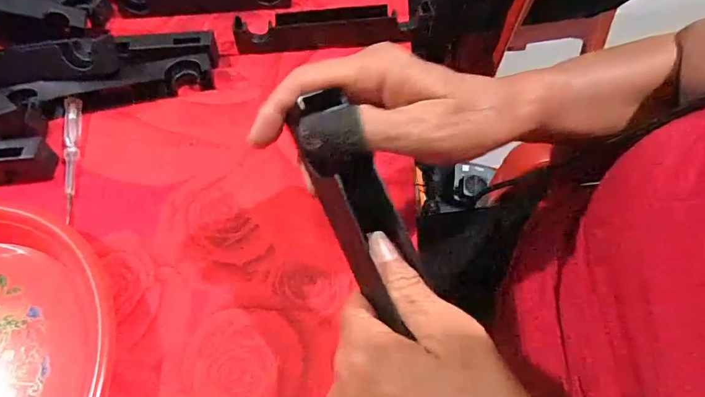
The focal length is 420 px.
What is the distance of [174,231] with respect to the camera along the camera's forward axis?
30.9cm

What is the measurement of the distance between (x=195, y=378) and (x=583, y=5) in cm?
80.7

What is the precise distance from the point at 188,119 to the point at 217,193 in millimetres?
89

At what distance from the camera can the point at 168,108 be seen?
375 mm

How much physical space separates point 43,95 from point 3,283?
17.8cm

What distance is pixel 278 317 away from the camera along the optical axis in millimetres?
275

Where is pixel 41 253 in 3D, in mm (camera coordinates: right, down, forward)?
(-228, 40, 290)

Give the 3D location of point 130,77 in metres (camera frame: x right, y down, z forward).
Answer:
(-0.209, -0.114, 0.375)

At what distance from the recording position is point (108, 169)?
0.34 meters

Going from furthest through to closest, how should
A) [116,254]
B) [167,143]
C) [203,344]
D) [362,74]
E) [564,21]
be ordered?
1. [564,21]
2. [167,143]
3. [116,254]
4. [203,344]
5. [362,74]

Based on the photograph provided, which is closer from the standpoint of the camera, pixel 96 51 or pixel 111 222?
pixel 111 222

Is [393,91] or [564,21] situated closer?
[393,91]

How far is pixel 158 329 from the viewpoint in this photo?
26.5 centimetres

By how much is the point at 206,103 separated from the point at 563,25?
0.68 meters

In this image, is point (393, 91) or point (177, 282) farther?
point (177, 282)

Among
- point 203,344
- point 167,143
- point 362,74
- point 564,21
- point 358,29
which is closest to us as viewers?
point 362,74

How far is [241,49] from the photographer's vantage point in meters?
0.42

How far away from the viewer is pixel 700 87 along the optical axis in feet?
0.99

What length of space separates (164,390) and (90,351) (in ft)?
0.18

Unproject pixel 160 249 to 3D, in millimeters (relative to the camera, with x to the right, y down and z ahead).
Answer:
(-141, 37, 299)

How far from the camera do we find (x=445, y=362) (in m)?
0.18

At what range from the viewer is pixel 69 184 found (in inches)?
12.82

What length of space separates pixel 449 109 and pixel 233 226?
0.18 metres
